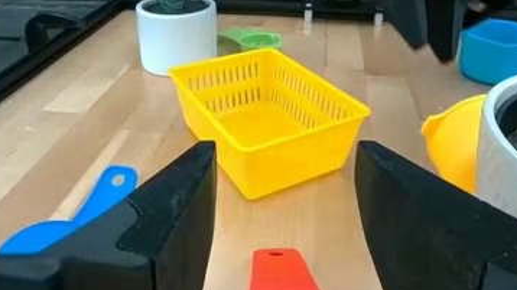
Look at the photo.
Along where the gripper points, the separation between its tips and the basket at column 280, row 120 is 31.2 cm.
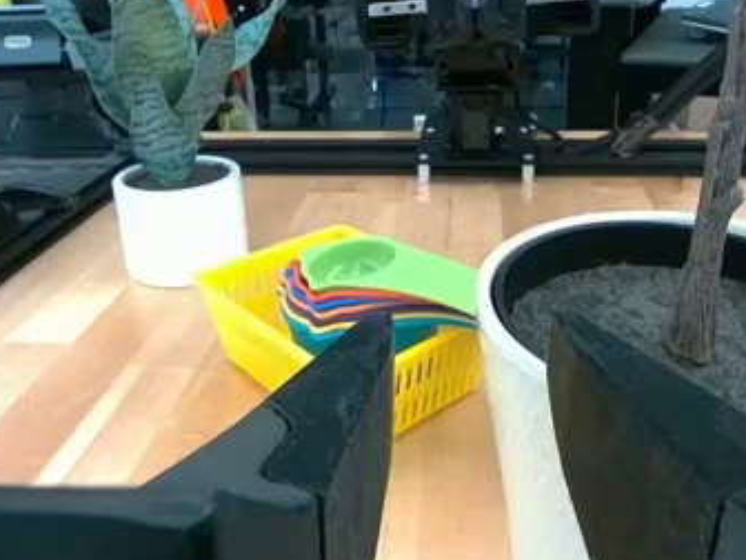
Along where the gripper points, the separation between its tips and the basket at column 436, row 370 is 22.0 cm.
